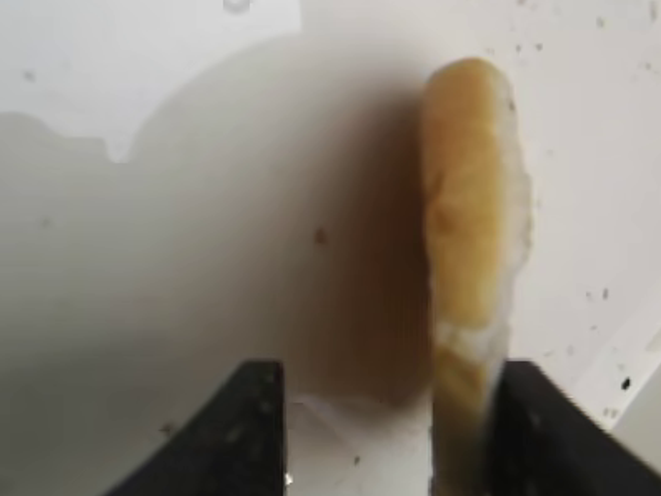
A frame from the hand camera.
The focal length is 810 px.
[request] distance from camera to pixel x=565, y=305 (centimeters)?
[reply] 21.3 cm.
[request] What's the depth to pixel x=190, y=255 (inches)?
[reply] 5.8 in.
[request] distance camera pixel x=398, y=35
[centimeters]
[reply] 16.0 cm.
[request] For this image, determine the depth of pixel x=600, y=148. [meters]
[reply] 0.204 m.
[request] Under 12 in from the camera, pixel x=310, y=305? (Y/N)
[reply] Y.
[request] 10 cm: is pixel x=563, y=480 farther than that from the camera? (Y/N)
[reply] N.
